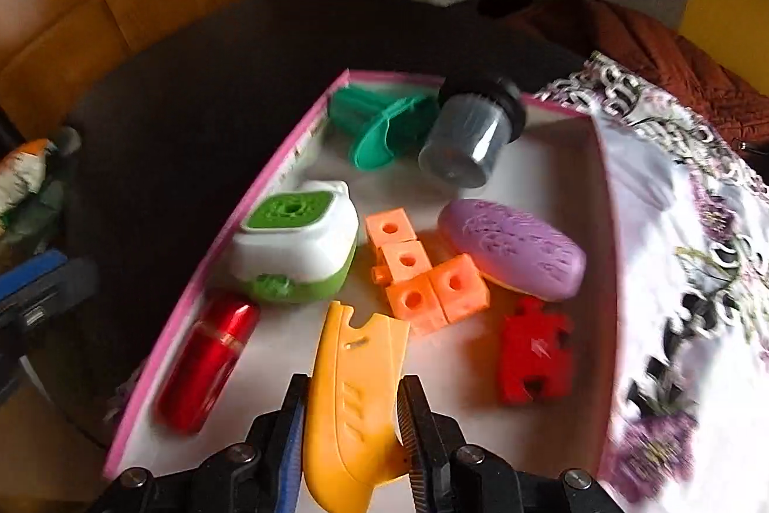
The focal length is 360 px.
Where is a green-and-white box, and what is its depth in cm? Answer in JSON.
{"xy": [297, 244], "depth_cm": 13.6}
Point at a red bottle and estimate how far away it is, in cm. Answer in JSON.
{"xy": [209, 360], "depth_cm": 14.8}
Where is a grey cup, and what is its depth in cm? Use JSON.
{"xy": [467, 138], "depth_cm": 17.1}
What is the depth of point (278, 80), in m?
0.309
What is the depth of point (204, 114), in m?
0.300
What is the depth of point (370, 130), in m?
0.191
